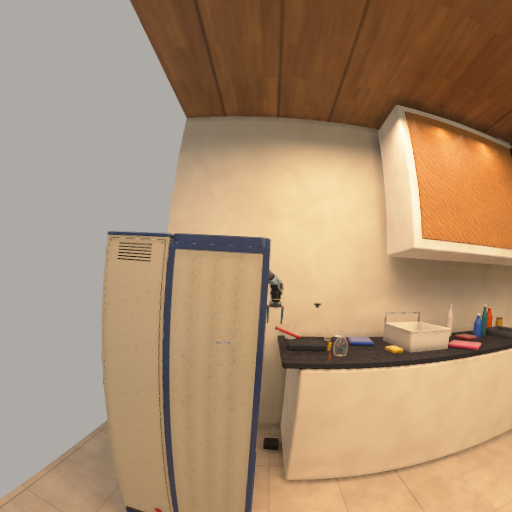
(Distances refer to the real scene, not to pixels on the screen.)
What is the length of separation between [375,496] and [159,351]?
1.583m

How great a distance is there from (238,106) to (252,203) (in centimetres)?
97.5

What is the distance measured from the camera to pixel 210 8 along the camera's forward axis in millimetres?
1071

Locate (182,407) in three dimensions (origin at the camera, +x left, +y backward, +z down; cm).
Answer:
(24.8, -74.6, 51.2)

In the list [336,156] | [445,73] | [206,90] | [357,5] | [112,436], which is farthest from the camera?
[336,156]

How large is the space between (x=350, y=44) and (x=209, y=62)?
3.480ft

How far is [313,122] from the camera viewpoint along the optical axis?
2.299 meters

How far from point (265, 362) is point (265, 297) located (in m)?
1.518

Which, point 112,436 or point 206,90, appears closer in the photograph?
point 112,436

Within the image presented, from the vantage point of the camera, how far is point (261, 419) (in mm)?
2012

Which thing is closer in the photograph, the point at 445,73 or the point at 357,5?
the point at 357,5

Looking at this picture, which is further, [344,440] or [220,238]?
[344,440]

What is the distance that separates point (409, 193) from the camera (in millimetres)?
1629

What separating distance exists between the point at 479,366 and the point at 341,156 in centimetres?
216.0

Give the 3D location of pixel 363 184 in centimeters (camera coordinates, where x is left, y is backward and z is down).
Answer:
(-100.2, -220.6, -66.7)

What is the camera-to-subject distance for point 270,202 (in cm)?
222.3

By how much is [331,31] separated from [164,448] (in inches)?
94.39

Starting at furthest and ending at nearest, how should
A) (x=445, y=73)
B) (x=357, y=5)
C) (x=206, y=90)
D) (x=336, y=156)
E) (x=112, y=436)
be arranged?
(x=336, y=156), (x=206, y=90), (x=445, y=73), (x=357, y=5), (x=112, y=436)

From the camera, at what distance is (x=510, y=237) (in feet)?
4.950

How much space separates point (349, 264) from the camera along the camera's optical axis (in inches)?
83.97

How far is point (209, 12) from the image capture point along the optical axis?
1.104 metres

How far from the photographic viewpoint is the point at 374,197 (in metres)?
2.188

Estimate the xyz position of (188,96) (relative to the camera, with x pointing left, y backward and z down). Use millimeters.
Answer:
(622, -2014, -1470)
